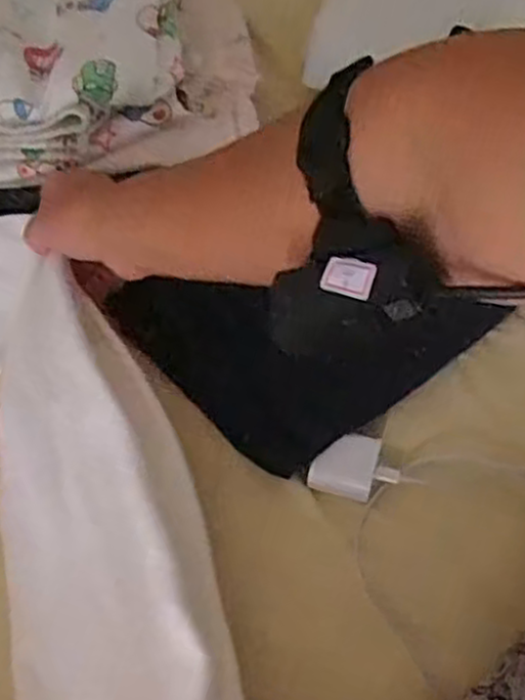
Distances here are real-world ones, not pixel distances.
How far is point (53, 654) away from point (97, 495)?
0.310 feet

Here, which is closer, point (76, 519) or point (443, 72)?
point (443, 72)

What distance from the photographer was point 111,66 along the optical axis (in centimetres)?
54.9

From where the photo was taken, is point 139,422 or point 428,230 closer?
point 428,230

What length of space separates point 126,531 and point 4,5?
0.41 meters

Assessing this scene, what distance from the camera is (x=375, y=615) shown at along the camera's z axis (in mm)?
490

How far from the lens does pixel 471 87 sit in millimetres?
291

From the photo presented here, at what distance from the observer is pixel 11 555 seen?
0.46 metres

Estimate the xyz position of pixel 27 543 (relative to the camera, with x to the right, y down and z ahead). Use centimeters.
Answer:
(-14.5, 11.9, 45.9)

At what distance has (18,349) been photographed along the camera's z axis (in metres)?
0.50

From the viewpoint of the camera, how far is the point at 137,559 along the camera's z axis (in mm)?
427

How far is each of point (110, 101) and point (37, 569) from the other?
12.80 inches

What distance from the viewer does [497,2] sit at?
2.194 ft

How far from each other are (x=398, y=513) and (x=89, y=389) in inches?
8.74

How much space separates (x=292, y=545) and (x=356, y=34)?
1.401 ft

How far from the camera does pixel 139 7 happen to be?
1.869 feet

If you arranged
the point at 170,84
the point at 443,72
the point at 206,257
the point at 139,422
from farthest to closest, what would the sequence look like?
the point at 170,84
the point at 139,422
the point at 206,257
the point at 443,72

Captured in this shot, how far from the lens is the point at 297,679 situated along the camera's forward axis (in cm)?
46.0

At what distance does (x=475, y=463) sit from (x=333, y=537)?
11.0 cm

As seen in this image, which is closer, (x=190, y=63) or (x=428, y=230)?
(x=428, y=230)

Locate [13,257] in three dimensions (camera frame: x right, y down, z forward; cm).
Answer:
(-17.6, -6.4, 55.2)

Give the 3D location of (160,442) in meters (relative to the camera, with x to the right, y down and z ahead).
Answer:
(-0.064, 0.058, 0.474)

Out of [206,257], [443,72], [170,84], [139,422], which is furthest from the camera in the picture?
[170,84]
